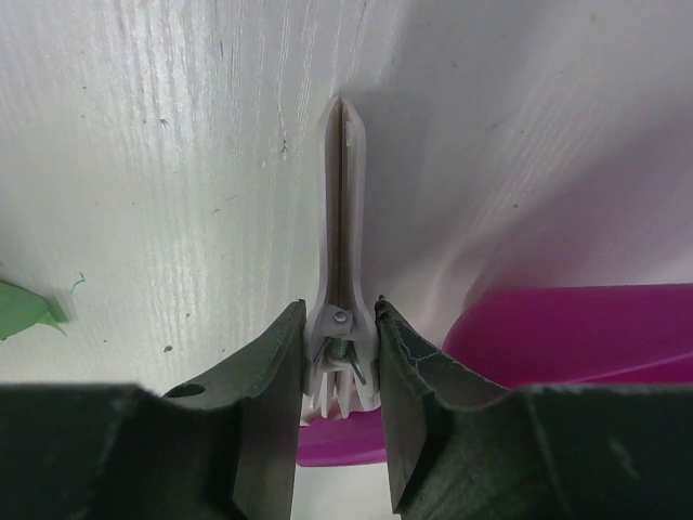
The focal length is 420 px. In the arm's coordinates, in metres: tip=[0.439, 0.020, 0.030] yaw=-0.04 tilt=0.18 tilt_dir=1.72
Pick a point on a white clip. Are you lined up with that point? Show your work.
White clip: at (340, 336)
Where the gripper would land: (341, 309)
Error right in the picture: about 0.000 m
Error up in the picture: about 0.001 m
Picture right, in the arm's axes = (cos(yaw), sin(yaw)) = (cos(-0.04), sin(-0.04)) = (0.999, -0.040)
Picture up, in the arm's axes = (-sin(yaw), cos(yaw)) = (0.040, 0.999)
Move = error right * picture right + error up * picture up = 0.000 * (0.999, -0.040) + 0.001 * (0.040, 0.999) = (0.000, 0.001) m
New position = tip + move = (0.439, 0.020) + (0.000, 0.001) = (0.439, 0.021) m
Distance to move = sqrt(0.000^2 + 0.001^2) = 0.001 m
Lined up (within 0.02 m)? 0.001 < 0.02, so yes
